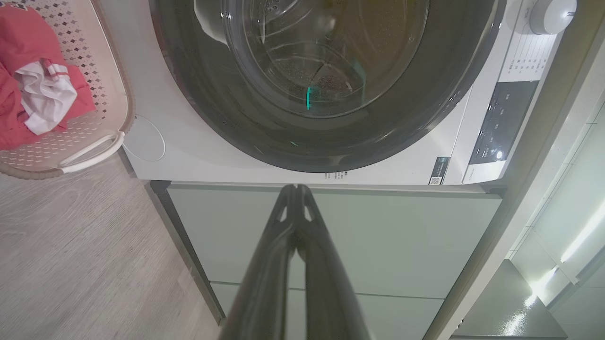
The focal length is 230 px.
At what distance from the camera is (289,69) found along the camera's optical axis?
42.3 cm

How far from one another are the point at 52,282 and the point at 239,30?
58.0 cm

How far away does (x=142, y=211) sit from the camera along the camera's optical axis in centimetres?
63.9

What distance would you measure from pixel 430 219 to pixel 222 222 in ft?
1.782

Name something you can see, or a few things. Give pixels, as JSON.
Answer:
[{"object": "strip light", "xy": [584, 236]}]

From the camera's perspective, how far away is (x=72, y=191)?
451 millimetres

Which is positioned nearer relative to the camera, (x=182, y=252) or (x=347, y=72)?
(x=347, y=72)

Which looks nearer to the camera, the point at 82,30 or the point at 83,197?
the point at 82,30

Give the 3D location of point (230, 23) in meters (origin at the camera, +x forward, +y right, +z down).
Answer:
(0.384, -0.121, -0.261)

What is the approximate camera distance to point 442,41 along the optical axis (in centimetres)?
33.5

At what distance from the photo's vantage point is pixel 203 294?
973 mm

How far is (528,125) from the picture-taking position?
1.411 ft

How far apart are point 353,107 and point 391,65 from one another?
0.087m

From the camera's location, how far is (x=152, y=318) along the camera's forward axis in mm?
675

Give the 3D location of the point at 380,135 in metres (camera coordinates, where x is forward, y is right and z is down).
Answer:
(0.410, 0.137, -0.077)

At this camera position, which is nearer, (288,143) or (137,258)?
(288,143)

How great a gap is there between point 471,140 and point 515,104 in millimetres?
90

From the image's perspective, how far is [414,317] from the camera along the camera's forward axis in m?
0.821
